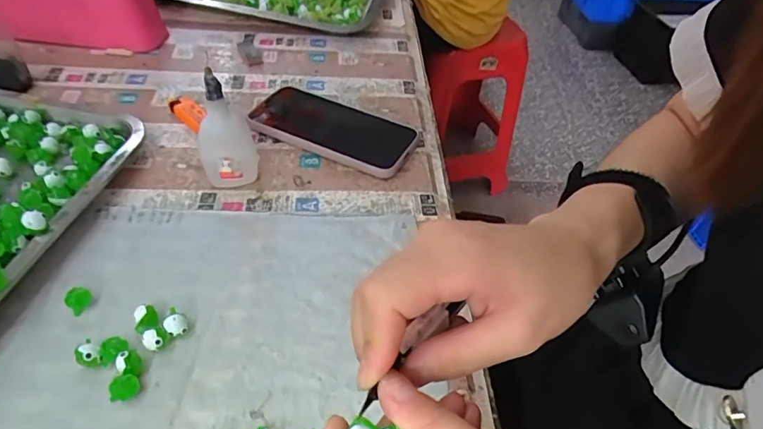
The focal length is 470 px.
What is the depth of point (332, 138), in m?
0.461
